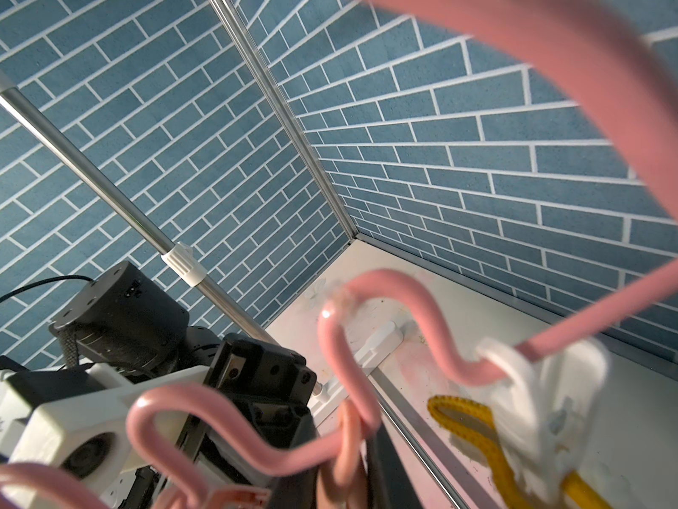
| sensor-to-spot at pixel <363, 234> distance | 37.0 inches. |
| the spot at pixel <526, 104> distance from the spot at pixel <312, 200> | 25.6 inches. |
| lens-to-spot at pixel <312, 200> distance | 35.5 inches. |
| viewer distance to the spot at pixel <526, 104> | 12.5 inches. |
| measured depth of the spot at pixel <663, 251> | 12.2 inches. |
